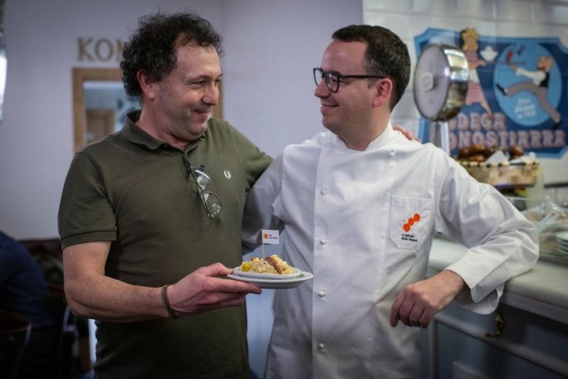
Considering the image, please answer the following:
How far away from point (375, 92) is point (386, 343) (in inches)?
28.2

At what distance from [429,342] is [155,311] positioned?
1.05m

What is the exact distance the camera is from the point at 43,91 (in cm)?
602

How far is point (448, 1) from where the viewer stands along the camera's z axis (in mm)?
3057

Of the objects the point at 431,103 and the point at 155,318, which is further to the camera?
the point at 431,103

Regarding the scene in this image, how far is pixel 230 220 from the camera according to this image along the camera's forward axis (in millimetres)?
1727

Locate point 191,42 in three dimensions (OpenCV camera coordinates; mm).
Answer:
(-263, -417, 1680)

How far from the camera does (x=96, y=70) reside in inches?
240

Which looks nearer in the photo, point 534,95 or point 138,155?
point 138,155

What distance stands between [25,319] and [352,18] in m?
2.96

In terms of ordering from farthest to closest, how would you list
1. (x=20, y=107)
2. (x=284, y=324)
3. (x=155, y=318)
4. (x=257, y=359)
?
(x=20, y=107) > (x=257, y=359) > (x=284, y=324) > (x=155, y=318)

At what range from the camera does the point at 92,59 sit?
610 centimetres

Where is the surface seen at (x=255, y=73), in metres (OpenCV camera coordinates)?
(-0.26, -1.07, 5.48)

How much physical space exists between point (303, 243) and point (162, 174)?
18.2 inches

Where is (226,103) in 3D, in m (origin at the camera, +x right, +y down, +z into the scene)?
(-0.61, -0.92, 6.33)

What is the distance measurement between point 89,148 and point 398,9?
1.86m

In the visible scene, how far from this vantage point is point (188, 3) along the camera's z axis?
20.8ft

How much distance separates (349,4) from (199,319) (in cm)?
328

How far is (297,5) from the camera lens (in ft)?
15.5

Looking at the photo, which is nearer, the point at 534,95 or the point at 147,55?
the point at 147,55

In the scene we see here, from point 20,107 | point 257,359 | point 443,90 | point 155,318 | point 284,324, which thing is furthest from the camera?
point 20,107

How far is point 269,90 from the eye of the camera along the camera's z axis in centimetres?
525

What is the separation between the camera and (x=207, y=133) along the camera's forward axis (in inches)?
72.7
